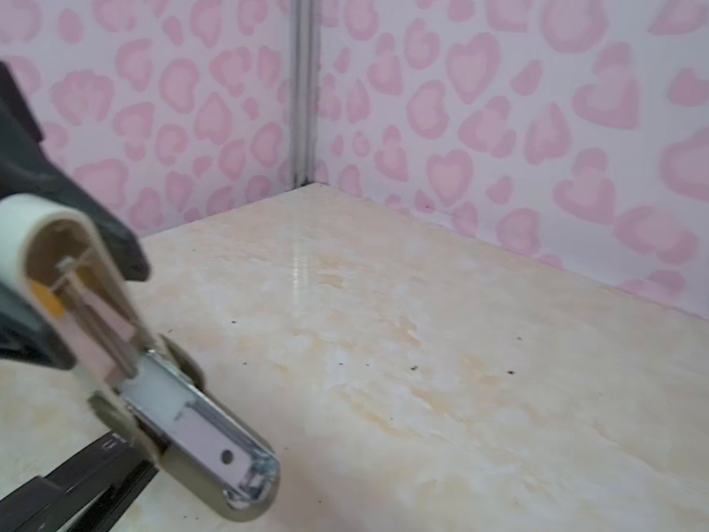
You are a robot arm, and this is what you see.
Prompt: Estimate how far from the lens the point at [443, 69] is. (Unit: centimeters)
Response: 73.5 centimeters

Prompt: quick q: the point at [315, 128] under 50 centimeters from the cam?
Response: no

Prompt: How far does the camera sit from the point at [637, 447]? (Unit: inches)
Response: 16.0 inches

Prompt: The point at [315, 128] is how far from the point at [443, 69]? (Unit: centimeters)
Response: 26.3 centimeters

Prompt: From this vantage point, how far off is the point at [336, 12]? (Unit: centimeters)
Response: 83.0 centimeters

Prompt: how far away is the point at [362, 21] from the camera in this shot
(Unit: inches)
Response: 31.6 inches

